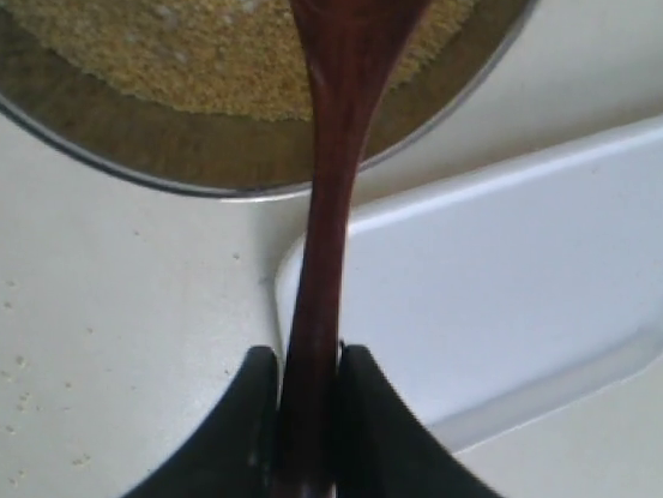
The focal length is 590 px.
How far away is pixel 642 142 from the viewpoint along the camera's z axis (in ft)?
0.960

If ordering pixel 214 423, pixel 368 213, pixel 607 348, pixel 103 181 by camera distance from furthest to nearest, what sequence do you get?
pixel 607 348
pixel 368 213
pixel 103 181
pixel 214 423

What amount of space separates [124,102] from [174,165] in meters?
0.022

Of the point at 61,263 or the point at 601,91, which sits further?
the point at 601,91

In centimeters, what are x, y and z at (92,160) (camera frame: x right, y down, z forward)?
(-4.8, -1.8, 11.7)

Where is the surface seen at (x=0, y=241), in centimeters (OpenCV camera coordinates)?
(-10.6, -0.2, 18.7)

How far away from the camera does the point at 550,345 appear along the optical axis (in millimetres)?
359

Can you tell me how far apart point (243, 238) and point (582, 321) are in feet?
0.755

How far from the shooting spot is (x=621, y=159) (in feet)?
0.961

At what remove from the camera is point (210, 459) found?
77 millimetres

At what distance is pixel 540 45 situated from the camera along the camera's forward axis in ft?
0.773

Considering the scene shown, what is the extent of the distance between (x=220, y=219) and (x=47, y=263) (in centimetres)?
6.0

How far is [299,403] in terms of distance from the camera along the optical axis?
0.339ft

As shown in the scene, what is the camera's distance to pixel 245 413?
0.089m

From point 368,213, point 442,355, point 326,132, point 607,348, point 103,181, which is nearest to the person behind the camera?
point 326,132

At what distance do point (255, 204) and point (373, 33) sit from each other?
11.8cm

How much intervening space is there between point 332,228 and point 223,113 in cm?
6.3

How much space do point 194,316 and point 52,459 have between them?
0.286 feet

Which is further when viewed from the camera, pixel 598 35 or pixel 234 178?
pixel 598 35

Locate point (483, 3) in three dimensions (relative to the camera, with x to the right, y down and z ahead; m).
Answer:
(0.037, -0.060, 0.146)

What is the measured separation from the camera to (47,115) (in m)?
0.113

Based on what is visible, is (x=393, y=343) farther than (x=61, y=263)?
Yes

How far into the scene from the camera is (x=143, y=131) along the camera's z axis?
13.4 cm
